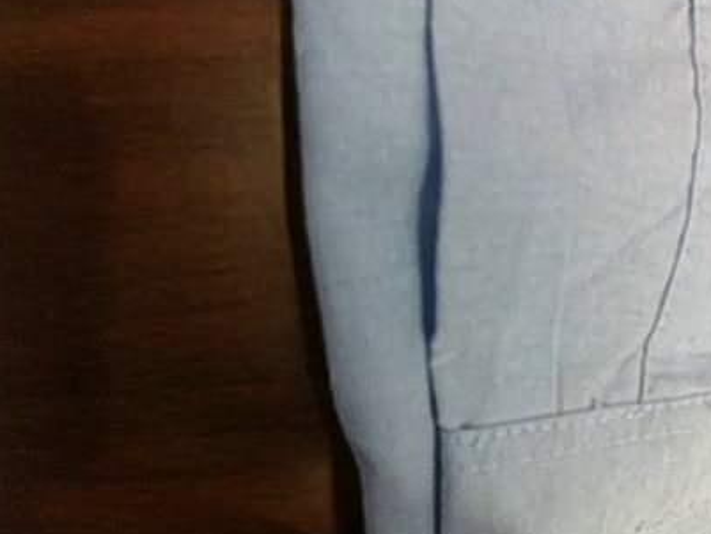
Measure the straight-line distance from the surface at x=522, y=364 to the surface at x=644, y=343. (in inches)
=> about 1 in
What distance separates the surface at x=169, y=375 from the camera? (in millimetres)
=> about 82 mm
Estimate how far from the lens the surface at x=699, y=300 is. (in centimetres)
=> about 10 cm
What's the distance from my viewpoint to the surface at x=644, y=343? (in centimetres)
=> about 10 cm
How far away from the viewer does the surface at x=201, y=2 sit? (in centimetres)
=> about 8 cm
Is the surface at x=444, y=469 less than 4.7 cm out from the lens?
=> no
